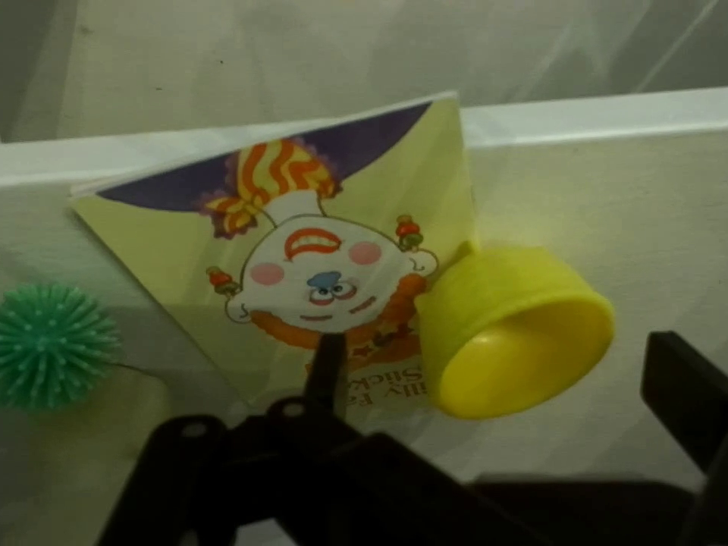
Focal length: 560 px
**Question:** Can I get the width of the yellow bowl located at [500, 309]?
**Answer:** About 0.056 m.

